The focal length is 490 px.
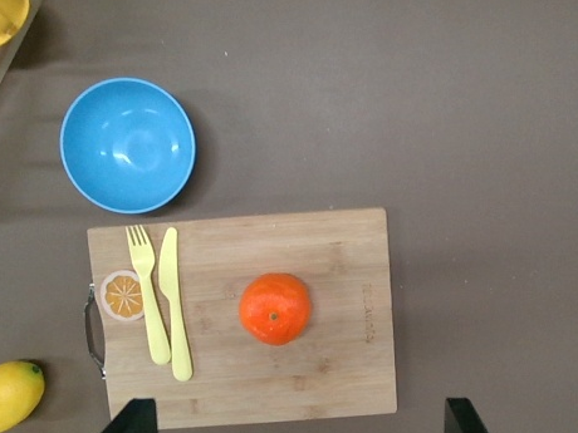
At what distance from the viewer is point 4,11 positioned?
1.512 ft

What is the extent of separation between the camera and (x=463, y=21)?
0.511 meters

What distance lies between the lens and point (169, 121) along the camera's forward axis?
0.518 metres

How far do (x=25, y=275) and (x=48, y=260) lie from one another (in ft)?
0.102

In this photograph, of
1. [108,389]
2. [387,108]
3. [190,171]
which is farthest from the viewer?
[108,389]

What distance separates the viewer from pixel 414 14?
514 mm

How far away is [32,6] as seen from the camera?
0.520m

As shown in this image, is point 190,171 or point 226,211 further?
point 226,211

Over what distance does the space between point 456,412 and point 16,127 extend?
0.561 m

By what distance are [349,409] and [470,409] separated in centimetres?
43.7

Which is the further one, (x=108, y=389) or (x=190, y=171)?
(x=108, y=389)

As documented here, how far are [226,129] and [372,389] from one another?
0.330 meters

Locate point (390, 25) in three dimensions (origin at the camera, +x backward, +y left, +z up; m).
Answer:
(-0.517, -0.109, 0.205)

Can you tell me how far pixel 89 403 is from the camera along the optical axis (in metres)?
0.571

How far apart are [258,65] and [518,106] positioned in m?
0.287

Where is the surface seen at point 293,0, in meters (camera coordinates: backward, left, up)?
(-0.522, -0.006, 0.230)

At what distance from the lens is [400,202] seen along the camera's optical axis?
53.1cm

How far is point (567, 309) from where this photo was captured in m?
0.526

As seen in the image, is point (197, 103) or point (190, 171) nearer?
point (190, 171)

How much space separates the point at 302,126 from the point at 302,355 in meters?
0.254

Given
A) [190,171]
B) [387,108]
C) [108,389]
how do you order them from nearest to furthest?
[190,171] → [387,108] → [108,389]

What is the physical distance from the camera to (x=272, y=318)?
48.0 centimetres

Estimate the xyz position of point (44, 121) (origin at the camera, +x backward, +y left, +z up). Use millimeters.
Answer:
(-551, 262, 103)
